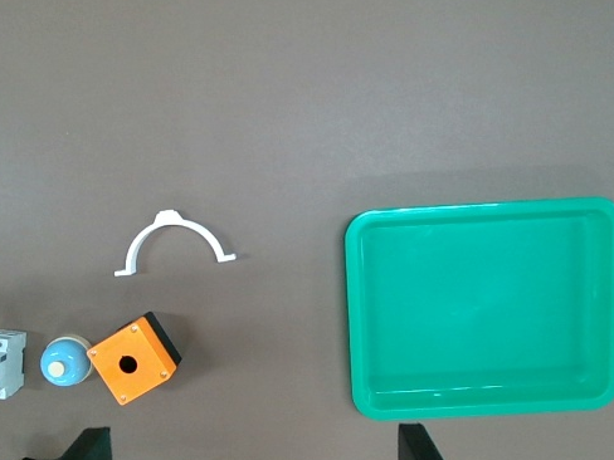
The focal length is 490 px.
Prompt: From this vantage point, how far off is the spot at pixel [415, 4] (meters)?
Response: 0.595 m

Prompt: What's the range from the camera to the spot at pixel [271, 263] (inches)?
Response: 24.1 in

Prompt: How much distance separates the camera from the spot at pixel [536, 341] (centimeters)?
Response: 62.3 cm

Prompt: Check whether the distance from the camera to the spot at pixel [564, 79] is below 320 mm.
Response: no

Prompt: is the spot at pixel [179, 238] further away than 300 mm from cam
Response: yes

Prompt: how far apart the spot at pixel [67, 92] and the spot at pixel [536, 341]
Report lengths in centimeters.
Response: 66.5 cm

